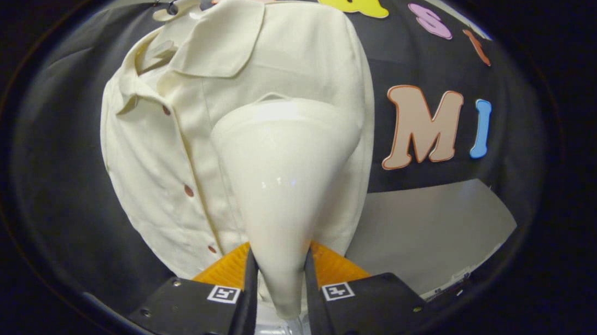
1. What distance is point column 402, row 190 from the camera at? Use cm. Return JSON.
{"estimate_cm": 35}
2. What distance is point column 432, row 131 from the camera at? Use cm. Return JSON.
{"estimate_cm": 40}
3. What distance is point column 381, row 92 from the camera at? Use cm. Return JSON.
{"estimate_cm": 39}
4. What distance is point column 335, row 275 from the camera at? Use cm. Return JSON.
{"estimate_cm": 8}
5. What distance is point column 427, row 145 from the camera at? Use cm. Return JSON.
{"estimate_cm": 43}
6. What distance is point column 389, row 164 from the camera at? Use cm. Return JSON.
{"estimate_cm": 48}
